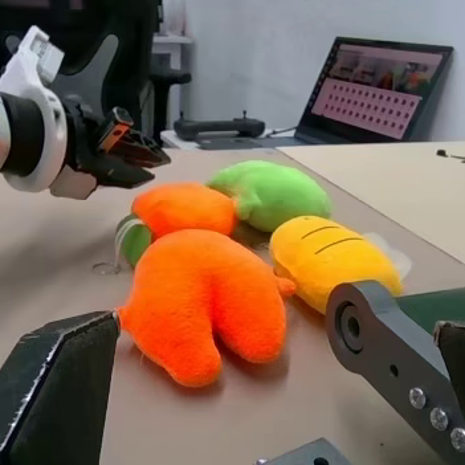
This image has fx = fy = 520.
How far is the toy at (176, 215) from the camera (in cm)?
40.5
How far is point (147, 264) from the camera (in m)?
0.30
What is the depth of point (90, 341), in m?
0.08
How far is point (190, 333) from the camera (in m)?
0.27
